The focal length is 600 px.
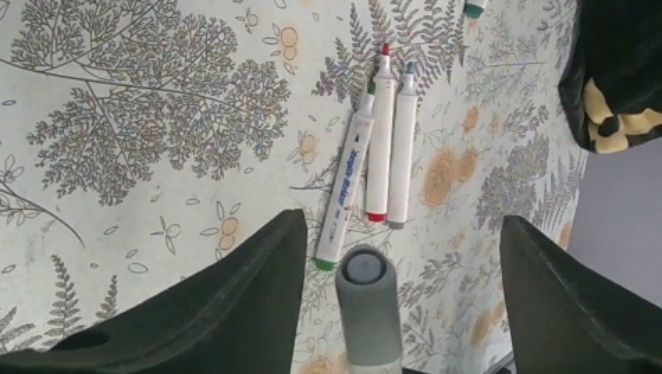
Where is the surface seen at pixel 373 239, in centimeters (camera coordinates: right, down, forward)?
(2.9, 3.5, 40.0)

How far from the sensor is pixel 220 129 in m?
0.278

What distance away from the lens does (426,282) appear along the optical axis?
1.560ft

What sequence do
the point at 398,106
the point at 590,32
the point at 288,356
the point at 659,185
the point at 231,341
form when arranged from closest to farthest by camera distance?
1. the point at 231,341
2. the point at 288,356
3. the point at 398,106
4. the point at 590,32
5. the point at 659,185

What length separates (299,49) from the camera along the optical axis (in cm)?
30.0

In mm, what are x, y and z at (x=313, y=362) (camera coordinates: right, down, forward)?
(-9, 109, 387)

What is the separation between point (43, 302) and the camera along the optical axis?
0.241m

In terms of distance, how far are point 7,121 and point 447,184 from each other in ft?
1.035

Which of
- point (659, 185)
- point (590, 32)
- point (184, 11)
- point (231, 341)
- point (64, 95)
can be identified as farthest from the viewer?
point (659, 185)

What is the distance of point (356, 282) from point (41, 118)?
0.150m

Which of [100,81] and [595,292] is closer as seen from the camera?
[595,292]

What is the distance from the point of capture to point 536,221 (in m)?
0.636

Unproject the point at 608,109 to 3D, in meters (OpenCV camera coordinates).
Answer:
(0.293, -0.082, 0.595)

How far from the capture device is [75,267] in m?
0.247

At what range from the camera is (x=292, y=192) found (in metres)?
0.326

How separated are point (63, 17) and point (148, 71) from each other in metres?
0.037

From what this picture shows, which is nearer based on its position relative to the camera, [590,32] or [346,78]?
[346,78]

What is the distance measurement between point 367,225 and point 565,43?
321 mm

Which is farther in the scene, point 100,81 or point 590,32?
point 590,32

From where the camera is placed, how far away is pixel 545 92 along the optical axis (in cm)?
56.2

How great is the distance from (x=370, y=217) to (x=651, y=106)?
14.85 inches

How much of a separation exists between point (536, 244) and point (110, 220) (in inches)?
7.33

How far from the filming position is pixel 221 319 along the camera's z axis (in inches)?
3.43
